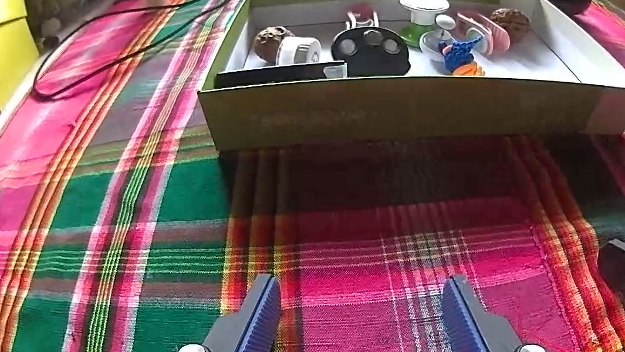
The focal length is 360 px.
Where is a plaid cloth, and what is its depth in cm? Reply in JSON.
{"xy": [139, 215], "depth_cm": 14.8}
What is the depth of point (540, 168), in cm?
16.7
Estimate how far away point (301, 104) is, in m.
0.155
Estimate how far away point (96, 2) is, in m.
0.411
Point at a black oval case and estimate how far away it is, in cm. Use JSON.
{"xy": [371, 53], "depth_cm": 19.7}
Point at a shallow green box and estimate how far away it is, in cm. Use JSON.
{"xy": [409, 112], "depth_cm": 16.4}
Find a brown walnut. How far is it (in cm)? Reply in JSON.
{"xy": [271, 42], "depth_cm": 20.3}
